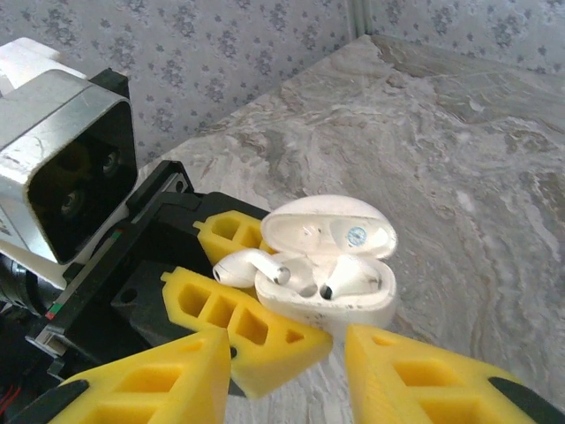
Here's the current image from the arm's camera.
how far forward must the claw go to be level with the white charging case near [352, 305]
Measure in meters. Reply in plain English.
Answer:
Depth-wise, along the approach, the white charging case near [352, 305] lies in front of the fingers by 0.015 m.
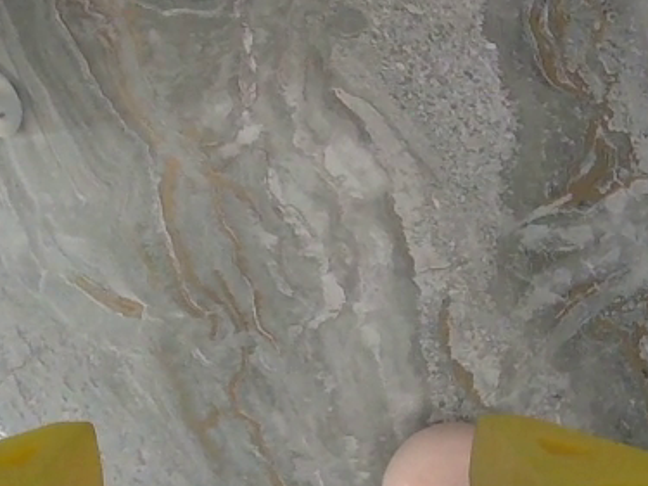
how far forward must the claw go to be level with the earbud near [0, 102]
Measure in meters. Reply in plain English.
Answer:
Depth-wise, along the approach, the earbud near [0, 102] lies in front of the fingers by 0.135 m.
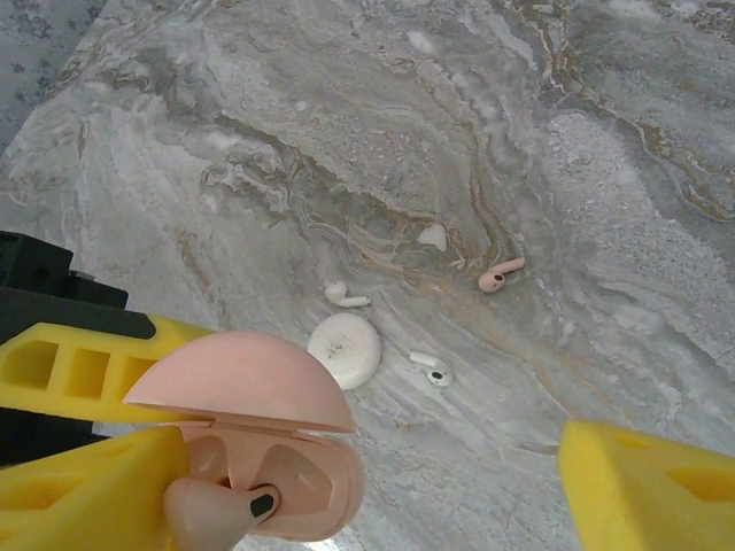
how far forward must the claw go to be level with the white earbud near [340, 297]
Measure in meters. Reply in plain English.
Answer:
Depth-wise, along the approach, the white earbud near [340, 297] lies in front of the fingers by 0.209 m.
